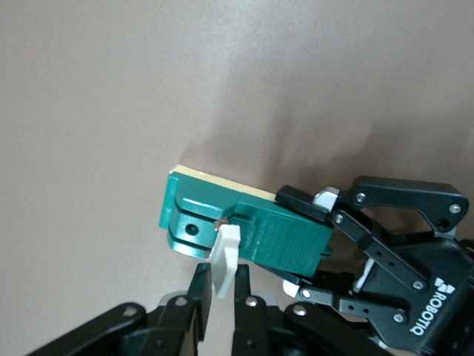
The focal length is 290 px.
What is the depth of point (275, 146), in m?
0.20
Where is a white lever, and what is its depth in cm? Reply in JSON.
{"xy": [224, 259], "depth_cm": 15.3}
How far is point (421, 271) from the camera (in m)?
0.17
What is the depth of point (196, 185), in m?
0.19
